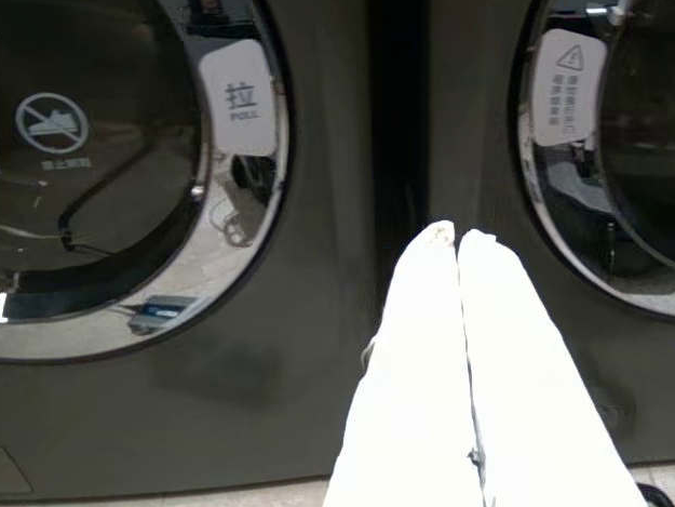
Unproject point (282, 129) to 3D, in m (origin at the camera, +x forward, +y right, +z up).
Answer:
(0.621, -0.045, 0.106)

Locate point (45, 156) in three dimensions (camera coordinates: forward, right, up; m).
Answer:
(0.640, -0.249, 0.083)

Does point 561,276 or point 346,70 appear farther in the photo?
point 561,276

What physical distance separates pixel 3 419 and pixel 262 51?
55.7cm

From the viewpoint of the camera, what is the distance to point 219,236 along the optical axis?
2.240ft

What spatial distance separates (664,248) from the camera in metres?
0.677

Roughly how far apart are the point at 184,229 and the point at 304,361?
220 mm

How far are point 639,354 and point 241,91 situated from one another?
0.527 m

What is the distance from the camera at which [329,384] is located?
0.837m

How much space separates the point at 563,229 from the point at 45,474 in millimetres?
709

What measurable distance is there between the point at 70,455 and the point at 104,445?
0.159 ft

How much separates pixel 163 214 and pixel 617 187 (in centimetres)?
42.1

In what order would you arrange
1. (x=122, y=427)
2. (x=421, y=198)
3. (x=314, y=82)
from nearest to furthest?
(x=314, y=82) → (x=421, y=198) → (x=122, y=427)

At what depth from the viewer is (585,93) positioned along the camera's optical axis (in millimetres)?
580

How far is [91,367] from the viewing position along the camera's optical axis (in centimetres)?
79.2

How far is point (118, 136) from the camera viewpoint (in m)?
0.632

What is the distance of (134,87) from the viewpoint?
23.76 inches

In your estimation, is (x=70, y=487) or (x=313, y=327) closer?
(x=313, y=327)

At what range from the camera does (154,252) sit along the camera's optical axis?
0.700m

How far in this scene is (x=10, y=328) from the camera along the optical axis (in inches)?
29.03

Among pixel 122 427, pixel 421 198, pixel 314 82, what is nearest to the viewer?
pixel 314 82

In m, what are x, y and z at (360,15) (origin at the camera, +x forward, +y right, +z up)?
(0.584, 0.020, 0.191)

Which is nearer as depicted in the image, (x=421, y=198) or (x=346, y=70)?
(x=346, y=70)
